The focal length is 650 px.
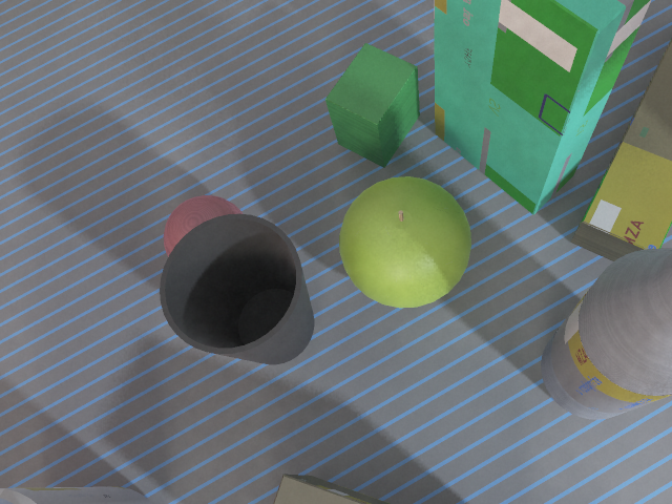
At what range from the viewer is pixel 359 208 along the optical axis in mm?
382

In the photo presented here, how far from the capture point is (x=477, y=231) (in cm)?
43.6

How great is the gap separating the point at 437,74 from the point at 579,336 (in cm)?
18.5

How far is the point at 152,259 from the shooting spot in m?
0.465

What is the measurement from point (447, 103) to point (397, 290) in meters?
0.128

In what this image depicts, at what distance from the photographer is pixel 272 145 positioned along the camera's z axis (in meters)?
0.482

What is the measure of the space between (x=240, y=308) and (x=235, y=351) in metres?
0.108

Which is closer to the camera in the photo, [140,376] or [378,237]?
[378,237]

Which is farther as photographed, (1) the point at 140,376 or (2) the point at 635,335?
(1) the point at 140,376

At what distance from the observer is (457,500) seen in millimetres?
382

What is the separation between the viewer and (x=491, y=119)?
38.0 centimetres

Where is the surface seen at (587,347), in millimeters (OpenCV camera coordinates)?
(111, 42, 283)

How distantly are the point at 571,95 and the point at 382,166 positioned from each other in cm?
17.8

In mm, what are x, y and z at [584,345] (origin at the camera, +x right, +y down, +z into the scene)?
(111, 42, 288)

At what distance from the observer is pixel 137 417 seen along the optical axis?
1.405ft

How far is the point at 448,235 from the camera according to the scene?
36.8cm

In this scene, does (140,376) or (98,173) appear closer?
(140,376)
